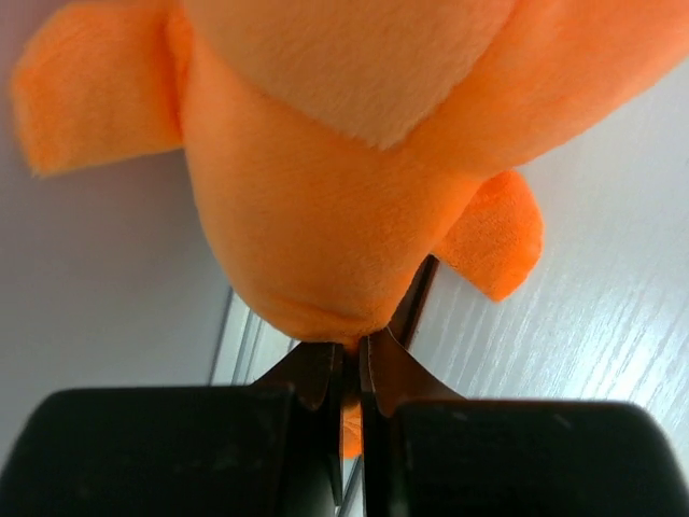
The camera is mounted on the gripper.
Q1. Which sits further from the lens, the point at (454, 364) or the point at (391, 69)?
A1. point at (454, 364)

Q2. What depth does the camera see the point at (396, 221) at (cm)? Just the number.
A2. 9.3

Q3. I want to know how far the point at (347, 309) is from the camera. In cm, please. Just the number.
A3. 10.6

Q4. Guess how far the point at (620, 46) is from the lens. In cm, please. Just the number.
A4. 7.4

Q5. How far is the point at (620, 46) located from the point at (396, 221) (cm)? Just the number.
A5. 5.2

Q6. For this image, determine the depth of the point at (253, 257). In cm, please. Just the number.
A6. 10.2

